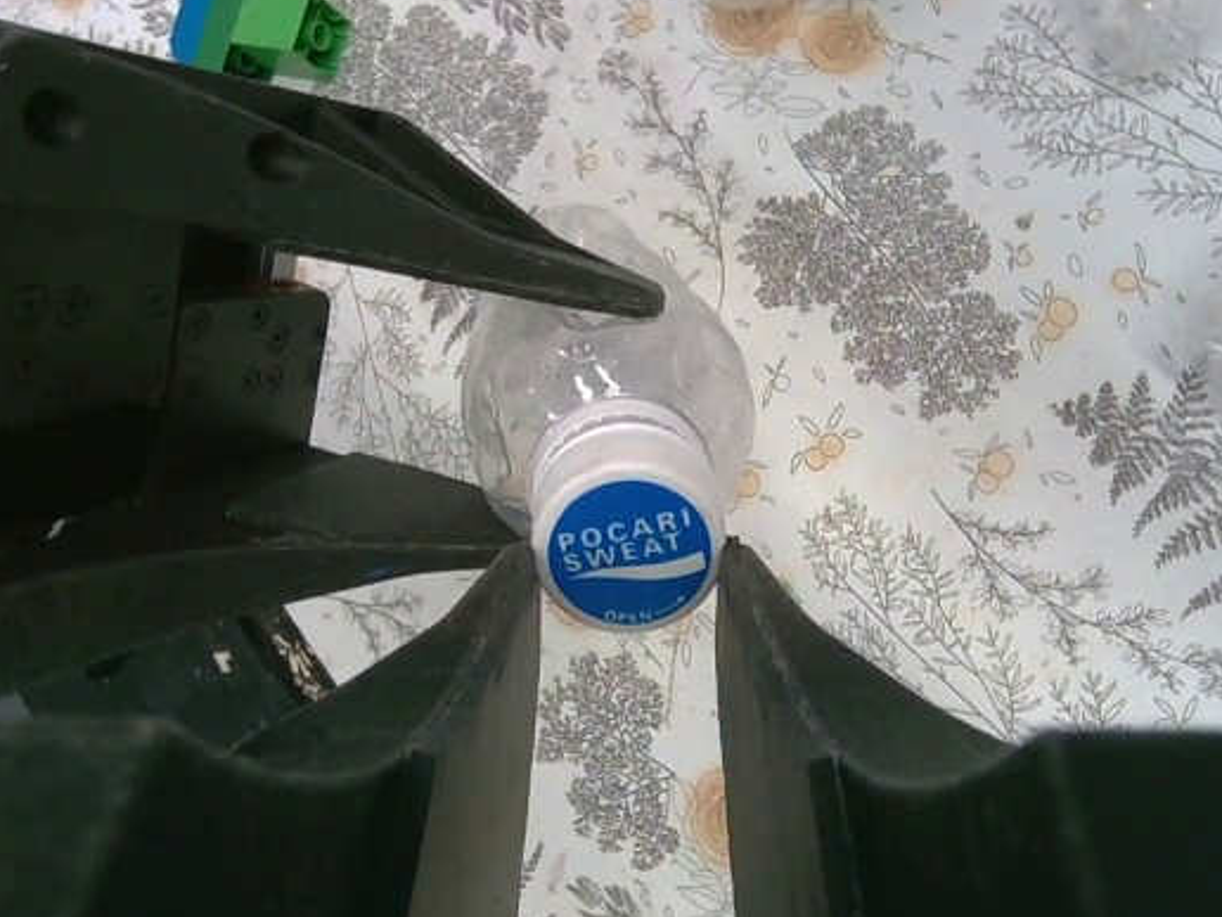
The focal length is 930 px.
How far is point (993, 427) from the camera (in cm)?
34.0
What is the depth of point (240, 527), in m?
0.178
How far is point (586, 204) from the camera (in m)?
0.404
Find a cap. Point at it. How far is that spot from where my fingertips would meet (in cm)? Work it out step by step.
Where the fingertips would meet: at (631, 566), depth: about 14.9 cm
Cap: at (626, 505), depth: about 13.6 cm
Ahead = object depth - fingertip depth = 13.6 - 14.9 = -1.3 cm
Right of the fingertips: about -0.1 cm
Down from the fingertips: about -1.0 cm
Total distance = sqrt(ahead^2 + right^2 + down^2) = sqrt((-1.3)^2 + (-0.1)^2 + (-1.0)^2) = 1.6 cm
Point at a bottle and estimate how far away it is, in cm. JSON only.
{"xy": [609, 425], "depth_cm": 14.5}
